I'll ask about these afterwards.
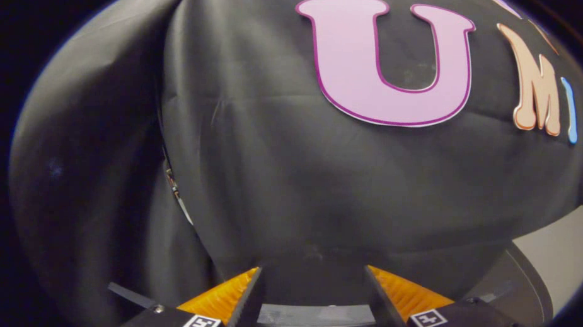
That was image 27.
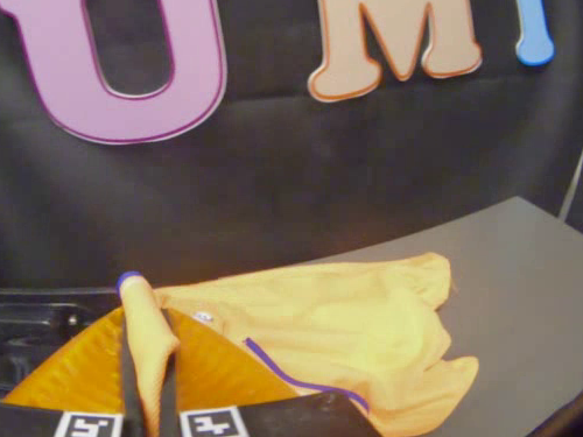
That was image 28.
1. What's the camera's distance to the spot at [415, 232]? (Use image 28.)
67.6 centimeters
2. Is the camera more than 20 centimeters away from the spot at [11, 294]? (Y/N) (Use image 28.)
Y
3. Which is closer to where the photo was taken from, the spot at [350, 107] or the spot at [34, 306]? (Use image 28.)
the spot at [34, 306]
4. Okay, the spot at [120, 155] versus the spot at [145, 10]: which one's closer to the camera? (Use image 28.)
the spot at [145, 10]
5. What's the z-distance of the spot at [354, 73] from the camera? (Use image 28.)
47.3 centimeters
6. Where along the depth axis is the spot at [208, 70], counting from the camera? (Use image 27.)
26.6 centimeters
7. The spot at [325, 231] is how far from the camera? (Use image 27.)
36.1 centimeters
